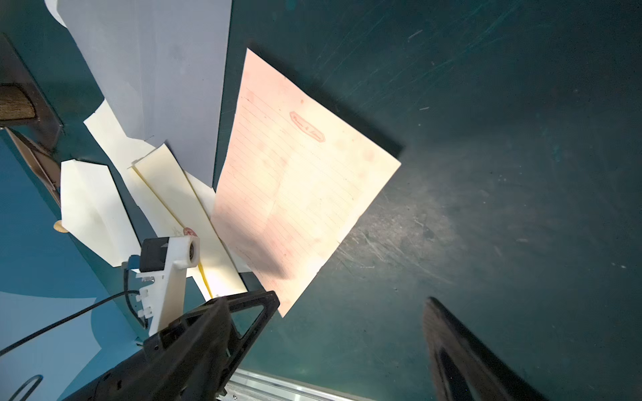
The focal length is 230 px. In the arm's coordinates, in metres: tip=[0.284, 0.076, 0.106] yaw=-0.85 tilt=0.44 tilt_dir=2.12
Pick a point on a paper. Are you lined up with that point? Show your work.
Paper: at (304, 176)
Where the gripper would land: (376, 209)
Error right in the picture ≈ -0.065 m
Error up in the picture ≈ 0.017 m
Picture right, in the arm's axes = (cos(yaw), sin(yaw)) = (cos(-0.85), sin(-0.85)) = (0.660, -0.751)
Picture up, in the arm's axes = (-sin(yaw), cos(yaw)) = (0.751, 0.660)
Move = error right × picture right + error up × picture up = -0.065 × (0.660, -0.751) + 0.017 × (0.751, 0.660) = (-0.030, 0.060) m
Target = tip + move = (0.284, 0.076) + (-0.030, 0.060) = (0.254, 0.136) m
Length of the move = √((-0.030)² + 0.060²) = 0.067 m
Lined up (within 0.02 m)? 0.067 ≥ 0.02, so no
